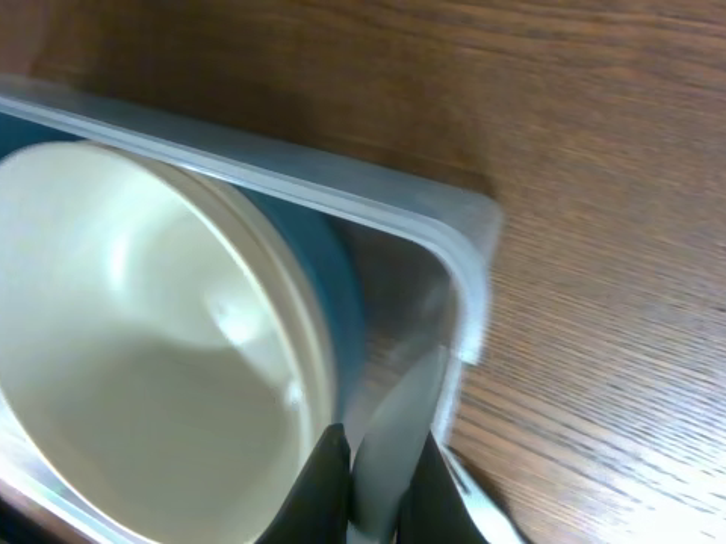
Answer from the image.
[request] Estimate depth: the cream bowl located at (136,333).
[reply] about 261 millimeters
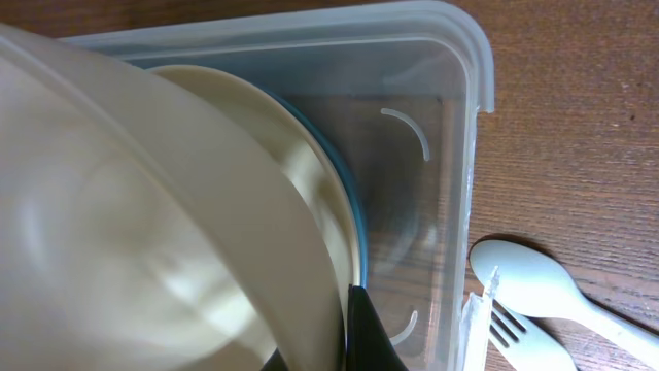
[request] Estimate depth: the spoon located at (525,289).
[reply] about 178 millimeters
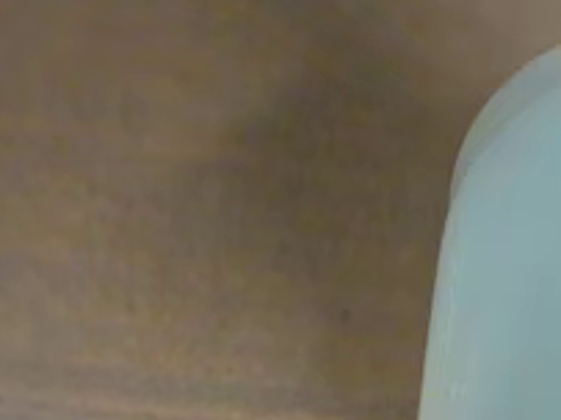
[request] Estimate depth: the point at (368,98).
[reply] about 461 millimeters
